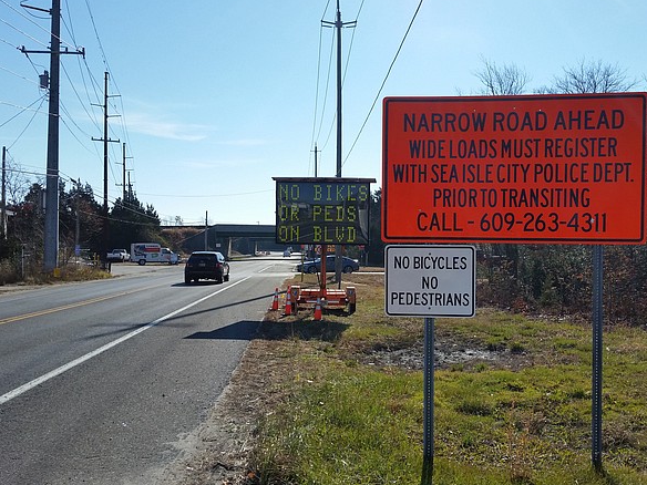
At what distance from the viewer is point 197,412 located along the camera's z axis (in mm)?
7763

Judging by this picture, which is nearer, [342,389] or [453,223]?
[453,223]

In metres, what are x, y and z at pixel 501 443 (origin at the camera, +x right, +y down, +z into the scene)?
(1.55, 1.75, 6.13)

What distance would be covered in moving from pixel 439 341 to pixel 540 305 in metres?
8.23

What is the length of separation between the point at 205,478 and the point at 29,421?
2.62 m

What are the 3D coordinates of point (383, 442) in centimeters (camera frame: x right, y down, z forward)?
(51, 167, 595)

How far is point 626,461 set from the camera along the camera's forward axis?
562 cm

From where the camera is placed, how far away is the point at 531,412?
719 cm

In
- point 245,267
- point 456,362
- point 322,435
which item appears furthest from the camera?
point 245,267

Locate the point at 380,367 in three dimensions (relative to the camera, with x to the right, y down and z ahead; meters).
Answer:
(0.87, 1.90, 10.85)

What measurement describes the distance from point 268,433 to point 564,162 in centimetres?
338

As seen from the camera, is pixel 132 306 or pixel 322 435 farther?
pixel 132 306

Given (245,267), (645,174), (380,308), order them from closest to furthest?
(645,174)
(380,308)
(245,267)

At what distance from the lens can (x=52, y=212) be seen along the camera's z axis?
40457 millimetres

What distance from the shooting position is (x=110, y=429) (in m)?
6.99

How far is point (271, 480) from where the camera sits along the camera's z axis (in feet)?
17.1

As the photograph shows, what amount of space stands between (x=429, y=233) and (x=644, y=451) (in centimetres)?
266

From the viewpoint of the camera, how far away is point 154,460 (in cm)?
602

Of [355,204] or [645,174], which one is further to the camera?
[355,204]

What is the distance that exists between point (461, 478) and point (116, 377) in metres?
5.98

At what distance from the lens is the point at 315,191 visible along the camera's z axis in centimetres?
1755

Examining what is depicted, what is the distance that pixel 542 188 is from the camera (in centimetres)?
538

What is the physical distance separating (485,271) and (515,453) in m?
21.4
